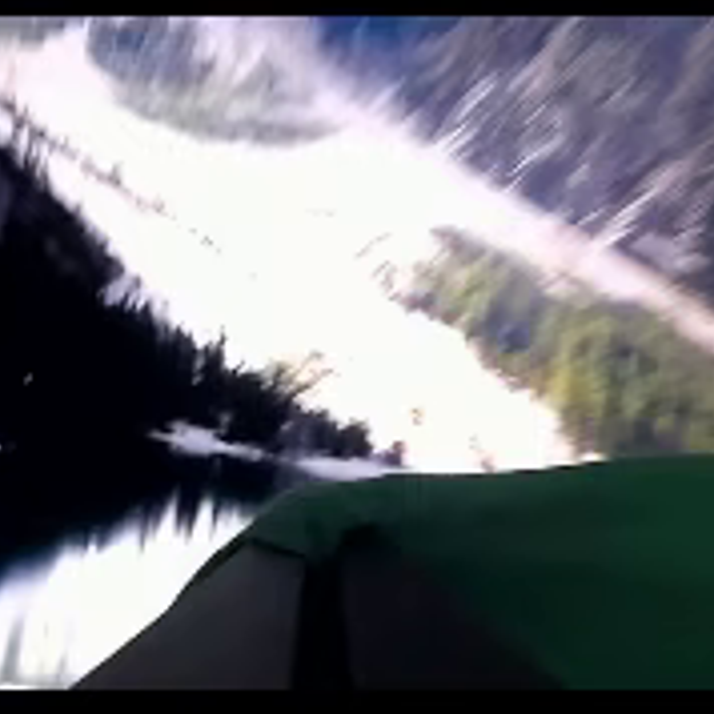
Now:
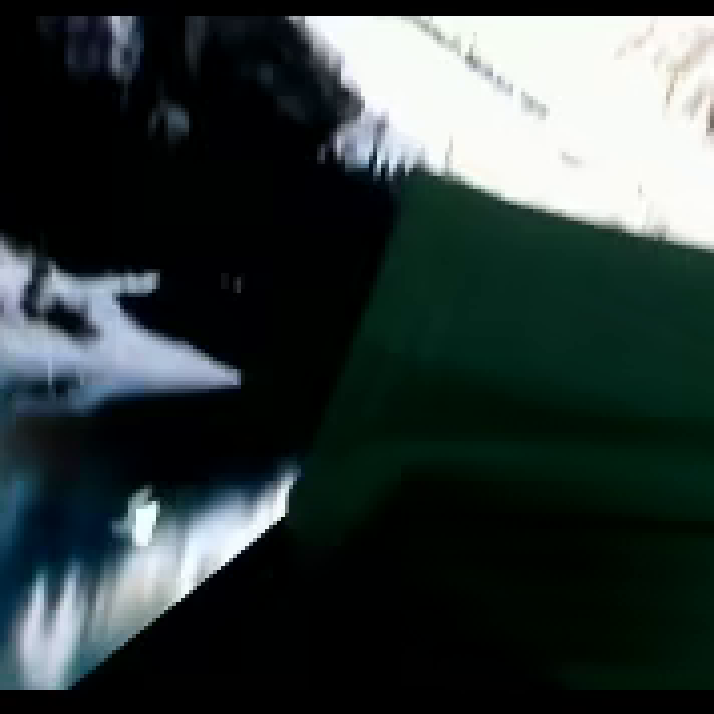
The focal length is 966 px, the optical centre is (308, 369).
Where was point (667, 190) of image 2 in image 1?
[358, 389]
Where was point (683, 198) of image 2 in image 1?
[369, 394]
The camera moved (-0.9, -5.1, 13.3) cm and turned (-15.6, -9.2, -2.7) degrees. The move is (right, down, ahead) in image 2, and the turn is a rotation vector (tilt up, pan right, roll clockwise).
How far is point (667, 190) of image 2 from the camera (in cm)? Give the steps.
Same point in image 1: (358, 389)
Lens distortion: small
Corrected for the turn = (358, 389) rotated by (15.6, 9.2, 2.7) degrees = (527, 124)
Parallax in x = 527 − 667 = -140 px
Pixels from centre = 527 − 308 = 219 px
Depth = (focal length × move right − pixels from centre × move ahead) / parallax = (966 × (-0.9) − 219 × 13.3) / (-140) = (-869.4 − 2912.7) / (-140) = -3782.1 / (-140) = 27.0 cm
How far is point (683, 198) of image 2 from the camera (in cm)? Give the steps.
Same point in image 1: (369, 394)
Lens distortion: small
Corrected for the turn = (369, 394) rotated by (15.6, 9.2, 2.7) degrees = (538, 130)
Parallax in x = 538 − 683 = -145 px
Pixels from centre = 538 − 308 = 230 px
Depth = (focal length × move right − pixels from centre × move ahead) / parallax = (966 × (-0.9) − 230 × 13.3) / (-145) = (-869.4 − 3059) / (-145) = -3928.4 / (-145) = 27.1 cm
